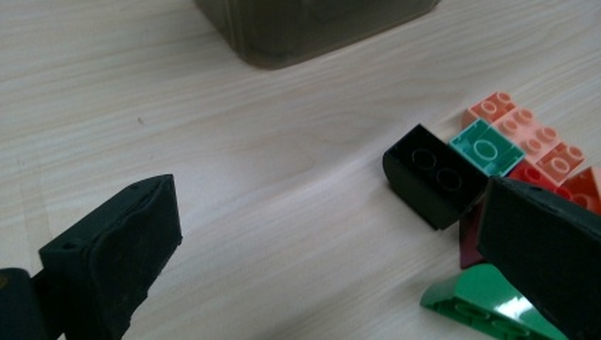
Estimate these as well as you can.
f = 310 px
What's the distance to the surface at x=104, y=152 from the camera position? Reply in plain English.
It's 0.173 metres away.
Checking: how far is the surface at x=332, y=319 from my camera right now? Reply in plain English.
Close to 0.139 metres.
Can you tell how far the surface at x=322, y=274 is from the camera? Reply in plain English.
Roughly 0.149 metres.
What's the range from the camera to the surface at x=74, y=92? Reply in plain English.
Somewhere near 0.193 metres.
